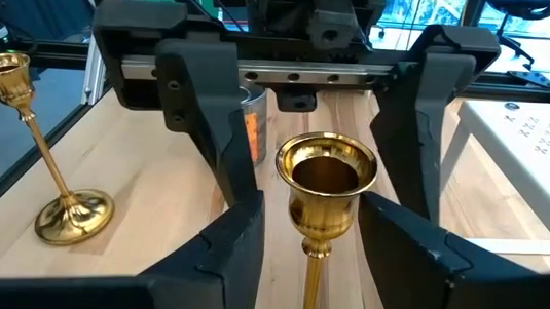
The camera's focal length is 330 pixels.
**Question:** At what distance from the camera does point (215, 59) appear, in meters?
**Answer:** 0.12 m

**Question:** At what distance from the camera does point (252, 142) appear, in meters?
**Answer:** 0.37 m

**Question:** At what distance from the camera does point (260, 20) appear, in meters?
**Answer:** 0.15 m

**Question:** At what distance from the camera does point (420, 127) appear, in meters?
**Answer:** 0.14 m

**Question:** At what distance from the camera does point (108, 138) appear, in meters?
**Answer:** 0.43 m

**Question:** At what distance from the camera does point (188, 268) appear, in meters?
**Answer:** 0.06 m

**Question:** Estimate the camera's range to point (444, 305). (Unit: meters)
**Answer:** 0.06 m

